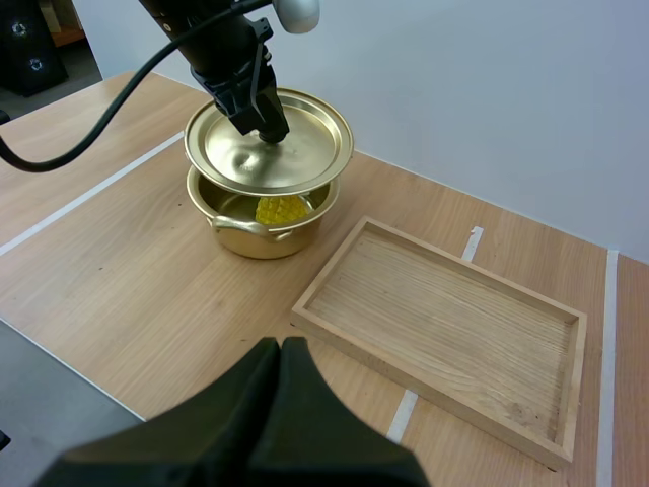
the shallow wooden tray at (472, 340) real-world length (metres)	0.258
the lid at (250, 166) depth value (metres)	0.382
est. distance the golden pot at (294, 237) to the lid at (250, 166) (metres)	0.086
